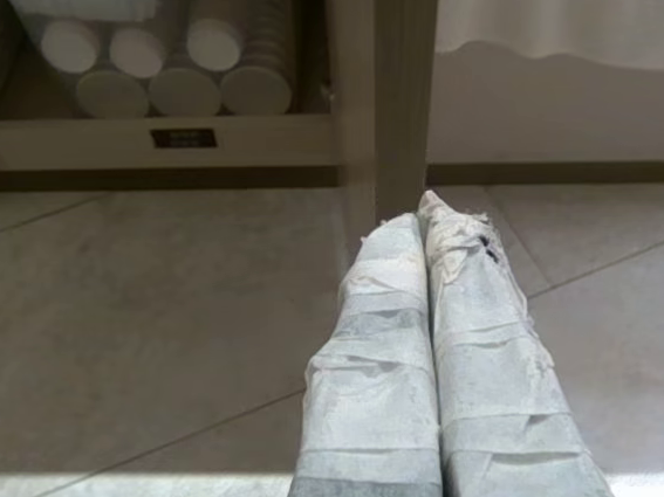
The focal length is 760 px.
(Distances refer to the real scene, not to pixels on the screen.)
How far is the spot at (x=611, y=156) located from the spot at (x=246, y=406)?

The distance is about 0.497 m.

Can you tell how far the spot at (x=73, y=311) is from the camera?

Estimated at 0.845 m.

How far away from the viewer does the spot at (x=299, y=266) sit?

Looks like 0.865 m.

